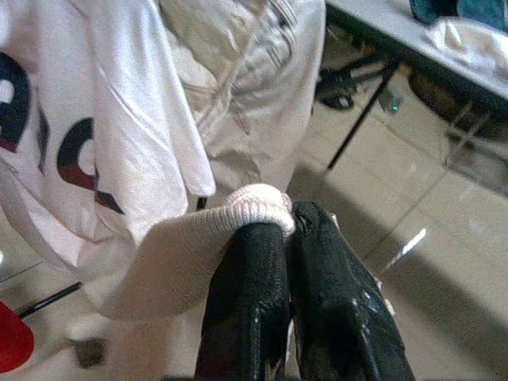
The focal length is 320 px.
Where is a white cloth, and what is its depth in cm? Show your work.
Location: (479, 45)
Opposite edges: (464, 63), (478, 22)
Apparent size = √((478 − 464)² + (63 − 22)²) = 43 px
Real size ≈ 6.2 cm
Distance = focal length × real size ÷ apparent size = 320 × 6.2 ÷ 43 = 46.1 cm
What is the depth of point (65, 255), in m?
0.452
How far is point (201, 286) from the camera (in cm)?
9.2
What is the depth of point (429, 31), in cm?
47.2
